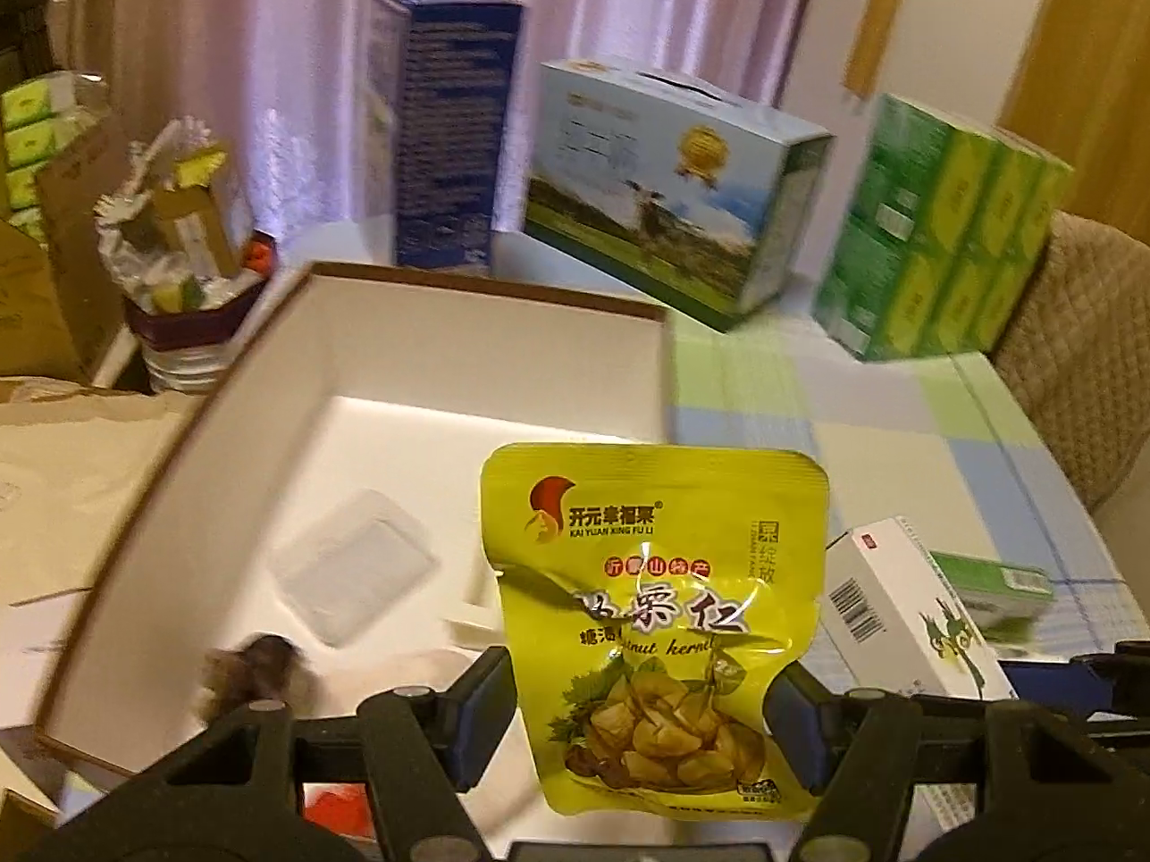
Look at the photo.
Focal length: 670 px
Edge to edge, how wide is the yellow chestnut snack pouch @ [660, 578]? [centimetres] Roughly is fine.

7 centimetres

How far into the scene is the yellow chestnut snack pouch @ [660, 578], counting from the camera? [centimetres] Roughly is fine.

14 centimetres

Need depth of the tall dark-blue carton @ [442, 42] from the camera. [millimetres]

372 millimetres

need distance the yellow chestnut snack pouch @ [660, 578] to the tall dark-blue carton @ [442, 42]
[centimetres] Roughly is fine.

43 centimetres

